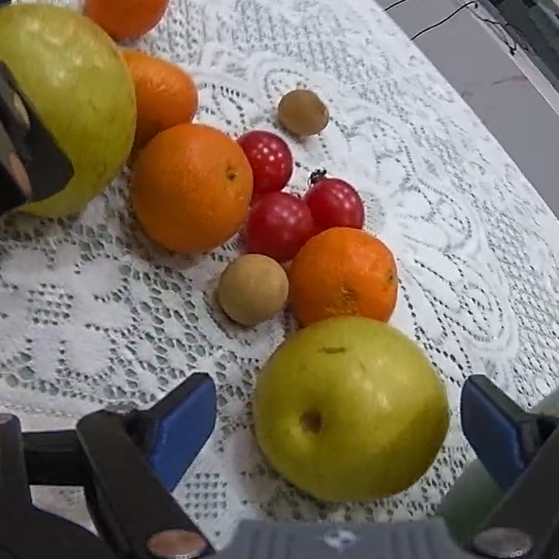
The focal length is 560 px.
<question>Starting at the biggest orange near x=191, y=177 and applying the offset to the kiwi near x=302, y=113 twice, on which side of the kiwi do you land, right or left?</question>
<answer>right</answer>
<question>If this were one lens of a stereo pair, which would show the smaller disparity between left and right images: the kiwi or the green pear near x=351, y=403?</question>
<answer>the kiwi</answer>
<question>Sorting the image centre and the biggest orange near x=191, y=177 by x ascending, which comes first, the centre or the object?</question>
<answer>the object</answer>
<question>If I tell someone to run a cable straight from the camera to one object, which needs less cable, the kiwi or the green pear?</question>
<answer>the green pear</answer>
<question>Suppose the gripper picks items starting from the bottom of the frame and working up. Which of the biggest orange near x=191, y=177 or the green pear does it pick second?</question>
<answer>the biggest orange</answer>
